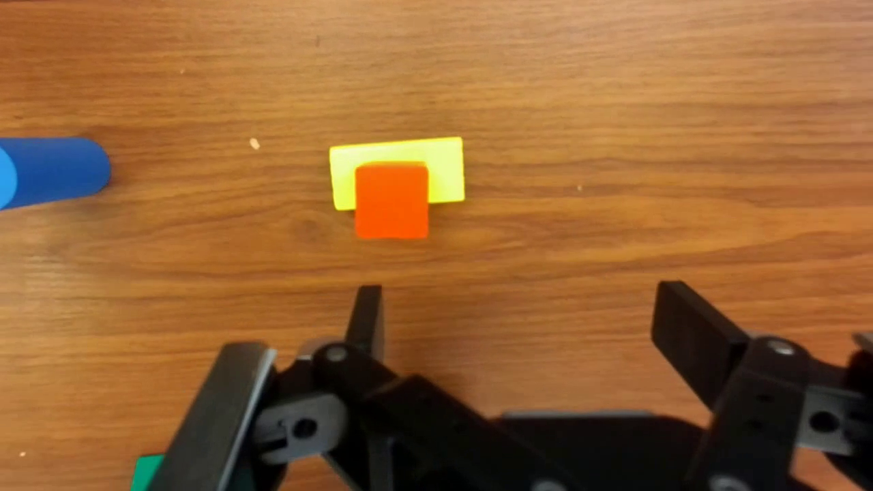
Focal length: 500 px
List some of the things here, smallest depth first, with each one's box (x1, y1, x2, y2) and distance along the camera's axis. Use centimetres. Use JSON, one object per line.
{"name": "blue cylinder", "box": [0, 138, 111, 209], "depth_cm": 20.2}
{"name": "red cube", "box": [355, 162, 428, 239], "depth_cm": 20.6}
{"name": "yellow rectangular block", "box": [329, 137, 465, 211], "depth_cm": 22.5}

